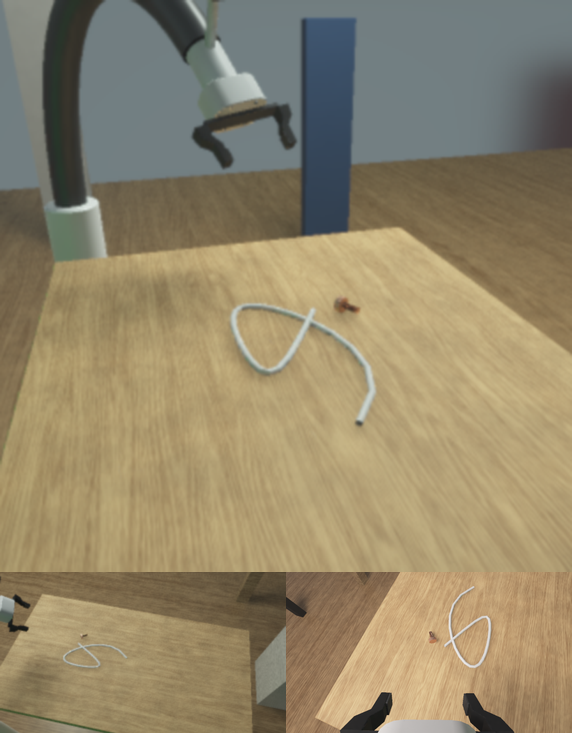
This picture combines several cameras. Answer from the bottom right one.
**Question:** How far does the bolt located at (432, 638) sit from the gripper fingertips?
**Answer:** about 0.21 metres

